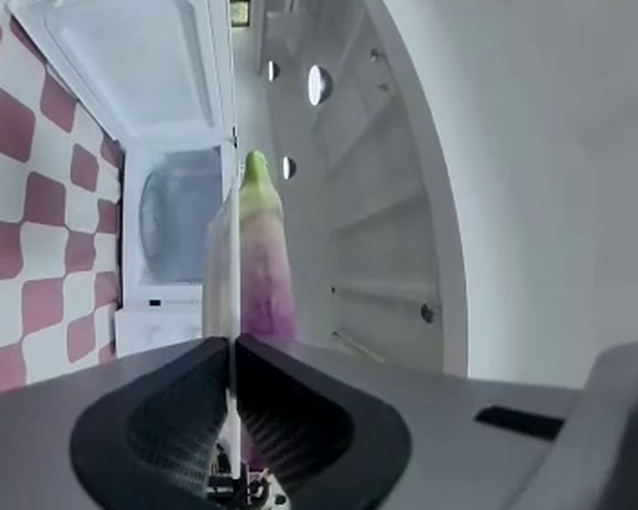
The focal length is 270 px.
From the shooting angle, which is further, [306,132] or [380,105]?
[306,132]

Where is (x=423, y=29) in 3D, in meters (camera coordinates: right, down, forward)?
(0.881, -1.520, 1.622)

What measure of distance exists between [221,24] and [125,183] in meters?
0.38

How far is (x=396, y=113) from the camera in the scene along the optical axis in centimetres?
341.0

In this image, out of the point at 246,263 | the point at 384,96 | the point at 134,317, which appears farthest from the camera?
the point at 384,96

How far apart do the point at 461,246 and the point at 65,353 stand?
5.472ft

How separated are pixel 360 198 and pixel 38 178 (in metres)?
4.58

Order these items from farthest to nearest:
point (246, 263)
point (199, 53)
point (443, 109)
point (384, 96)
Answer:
point (384, 96) > point (443, 109) > point (199, 53) > point (246, 263)

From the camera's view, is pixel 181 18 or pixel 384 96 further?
pixel 384 96

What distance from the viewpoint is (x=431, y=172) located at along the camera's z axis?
162.3cm

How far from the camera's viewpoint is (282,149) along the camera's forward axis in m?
5.34

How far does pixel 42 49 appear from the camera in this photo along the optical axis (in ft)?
0.50

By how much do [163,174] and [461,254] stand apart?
1.49m

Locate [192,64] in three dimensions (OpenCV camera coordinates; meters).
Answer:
(-0.156, -0.256, 0.280)

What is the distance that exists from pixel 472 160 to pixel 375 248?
2.83 metres

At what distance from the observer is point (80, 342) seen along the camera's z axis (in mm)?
313

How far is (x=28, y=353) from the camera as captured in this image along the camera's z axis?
19.8cm

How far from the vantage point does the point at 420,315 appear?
3361 millimetres

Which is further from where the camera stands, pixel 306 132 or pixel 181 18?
pixel 306 132

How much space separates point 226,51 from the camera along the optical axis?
0.899 ft

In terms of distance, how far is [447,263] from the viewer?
161.0 centimetres

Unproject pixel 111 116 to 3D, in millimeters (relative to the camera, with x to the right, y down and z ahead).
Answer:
(-340, -229, 327)

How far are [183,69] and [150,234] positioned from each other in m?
0.38
